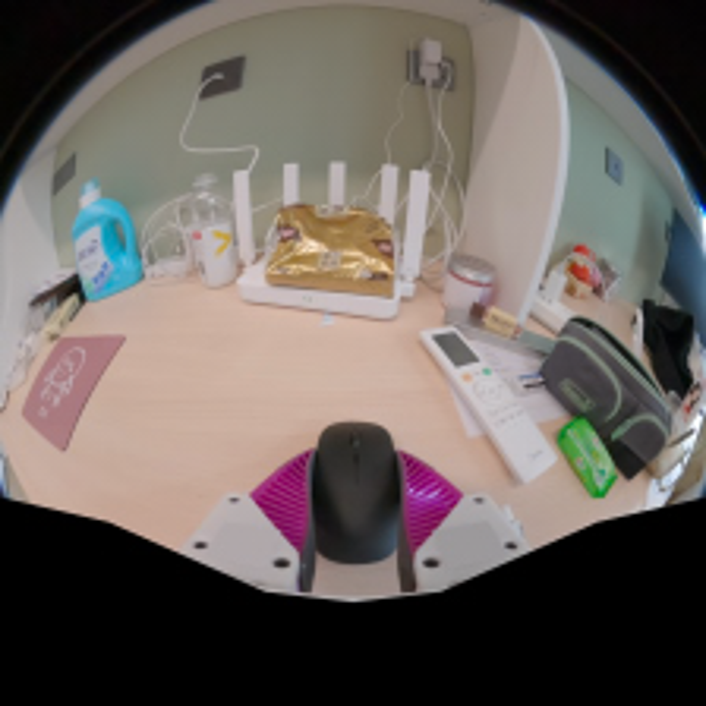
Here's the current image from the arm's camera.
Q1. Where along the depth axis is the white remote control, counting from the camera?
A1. approx. 0.196 metres

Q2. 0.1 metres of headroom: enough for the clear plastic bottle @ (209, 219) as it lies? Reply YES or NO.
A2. NO

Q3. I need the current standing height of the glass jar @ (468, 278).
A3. approx. 0.072 metres

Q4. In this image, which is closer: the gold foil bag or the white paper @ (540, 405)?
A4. the white paper

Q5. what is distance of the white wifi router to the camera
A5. approx. 0.339 metres

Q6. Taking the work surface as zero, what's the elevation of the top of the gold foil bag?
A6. approx. 0.123 metres

